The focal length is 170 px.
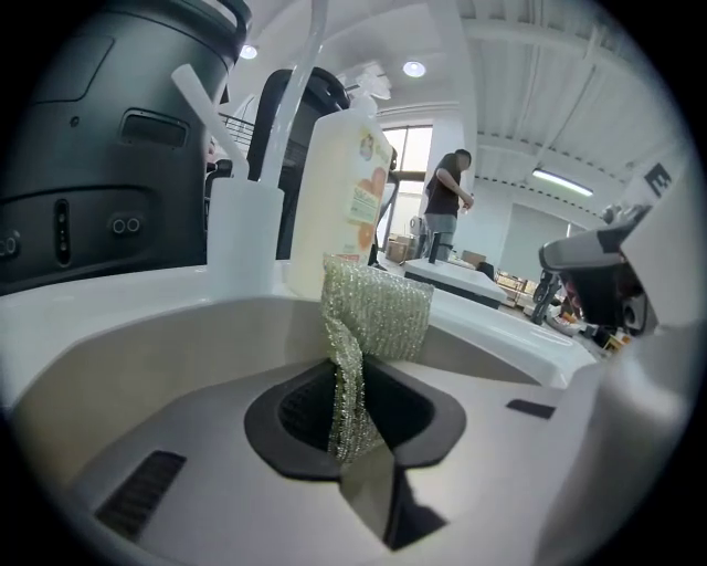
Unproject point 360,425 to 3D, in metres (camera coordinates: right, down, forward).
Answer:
(0.006, 0.096, 0.086)

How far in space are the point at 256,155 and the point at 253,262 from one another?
491mm

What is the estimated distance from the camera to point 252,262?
11.2cm

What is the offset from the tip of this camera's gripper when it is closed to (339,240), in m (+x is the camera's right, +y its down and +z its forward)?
(-0.020, -0.092, 0.061)

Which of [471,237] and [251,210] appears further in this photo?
[471,237]

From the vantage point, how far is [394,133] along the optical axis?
4162mm

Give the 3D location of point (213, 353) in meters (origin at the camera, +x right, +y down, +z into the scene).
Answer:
(-0.085, 0.047, 0.081)

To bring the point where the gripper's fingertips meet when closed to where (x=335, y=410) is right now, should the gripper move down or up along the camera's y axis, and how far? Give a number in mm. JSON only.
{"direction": "down", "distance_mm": 32}

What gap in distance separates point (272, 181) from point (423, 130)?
229.75 inches

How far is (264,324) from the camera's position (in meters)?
0.105

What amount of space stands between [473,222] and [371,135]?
4.255 meters

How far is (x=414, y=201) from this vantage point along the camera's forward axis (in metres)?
4.289

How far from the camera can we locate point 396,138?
418.2cm

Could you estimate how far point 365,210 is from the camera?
0.186 meters

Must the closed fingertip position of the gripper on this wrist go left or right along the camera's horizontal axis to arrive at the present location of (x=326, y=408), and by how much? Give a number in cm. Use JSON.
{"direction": "left", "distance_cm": 2.2}

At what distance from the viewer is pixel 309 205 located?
0.536 ft

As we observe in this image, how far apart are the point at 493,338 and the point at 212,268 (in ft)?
1.017

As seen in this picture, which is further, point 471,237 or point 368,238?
point 471,237

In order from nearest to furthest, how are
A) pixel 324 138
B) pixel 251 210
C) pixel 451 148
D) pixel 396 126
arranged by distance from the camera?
pixel 251 210, pixel 324 138, pixel 451 148, pixel 396 126

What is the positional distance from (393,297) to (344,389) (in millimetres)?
68

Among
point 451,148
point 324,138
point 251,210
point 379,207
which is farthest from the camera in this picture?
point 451,148

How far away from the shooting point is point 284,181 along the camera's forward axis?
1.686 ft

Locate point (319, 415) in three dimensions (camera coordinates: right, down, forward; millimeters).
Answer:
(-17, 77, 77)

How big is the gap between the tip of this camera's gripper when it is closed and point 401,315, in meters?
0.038

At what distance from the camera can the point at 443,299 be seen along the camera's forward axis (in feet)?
0.817

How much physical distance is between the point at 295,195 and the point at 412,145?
530.0cm

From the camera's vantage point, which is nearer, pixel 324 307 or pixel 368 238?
pixel 324 307
